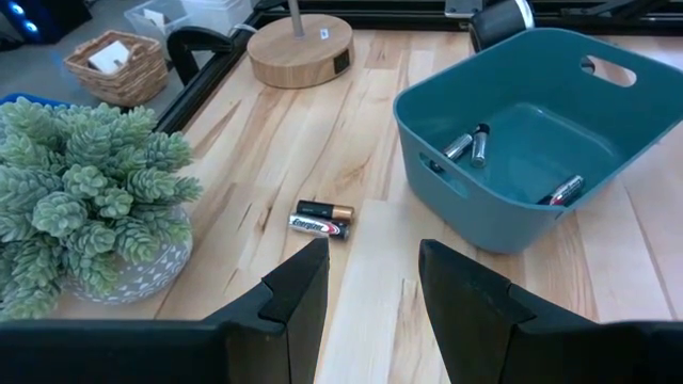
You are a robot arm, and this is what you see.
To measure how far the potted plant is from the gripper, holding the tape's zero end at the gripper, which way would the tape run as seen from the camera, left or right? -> left
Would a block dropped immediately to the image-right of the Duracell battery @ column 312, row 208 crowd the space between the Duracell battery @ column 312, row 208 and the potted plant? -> no
